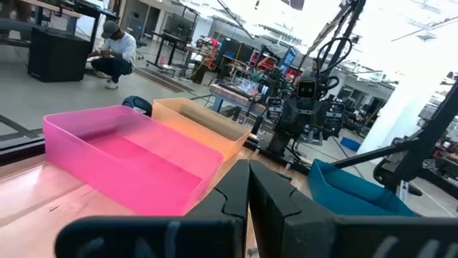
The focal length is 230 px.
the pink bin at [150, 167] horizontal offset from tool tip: 16.9 centimetres to the left
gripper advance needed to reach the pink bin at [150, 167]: 30.8 centimetres
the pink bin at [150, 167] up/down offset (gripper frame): 16.7 centimetres down
